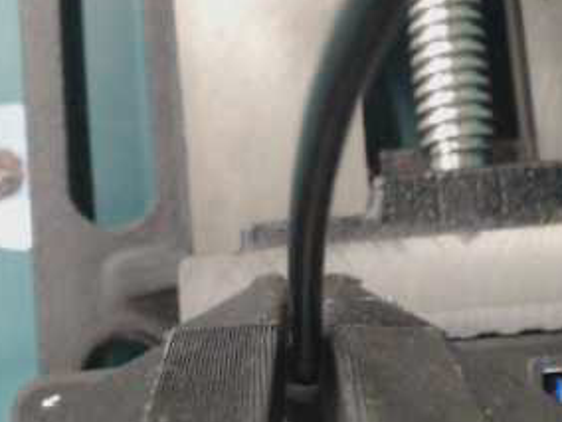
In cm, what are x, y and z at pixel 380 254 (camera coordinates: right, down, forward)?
(1.6, 0.7, 20.5)

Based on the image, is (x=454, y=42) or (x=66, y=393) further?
(x=454, y=42)

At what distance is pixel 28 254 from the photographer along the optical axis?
0.849 feet

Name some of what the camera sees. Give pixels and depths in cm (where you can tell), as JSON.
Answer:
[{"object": "USB", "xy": [303, 389]}, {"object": "threaded silver screw", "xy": [452, 26], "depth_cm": 22.3}]

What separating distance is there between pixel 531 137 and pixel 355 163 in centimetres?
3.5

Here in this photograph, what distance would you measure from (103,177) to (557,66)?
9.3 cm

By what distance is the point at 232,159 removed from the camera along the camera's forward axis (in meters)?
0.233

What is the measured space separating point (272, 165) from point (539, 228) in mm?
52

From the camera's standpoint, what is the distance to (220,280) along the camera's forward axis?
0.204 m

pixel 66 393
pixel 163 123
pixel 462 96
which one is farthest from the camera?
pixel 163 123

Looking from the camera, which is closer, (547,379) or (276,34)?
(547,379)

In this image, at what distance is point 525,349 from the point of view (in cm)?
20.0

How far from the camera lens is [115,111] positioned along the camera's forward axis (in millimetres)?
266

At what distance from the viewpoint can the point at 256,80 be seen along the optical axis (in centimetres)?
23.6

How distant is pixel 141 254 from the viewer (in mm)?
247

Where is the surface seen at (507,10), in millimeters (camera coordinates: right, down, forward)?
(44, -38, 250)

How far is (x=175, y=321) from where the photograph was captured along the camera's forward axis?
246mm

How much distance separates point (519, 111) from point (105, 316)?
0.290 ft
